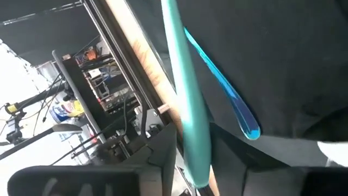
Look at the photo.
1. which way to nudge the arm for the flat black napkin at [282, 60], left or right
I'd say right.
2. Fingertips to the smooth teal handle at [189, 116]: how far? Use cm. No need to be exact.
roughly 2 cm
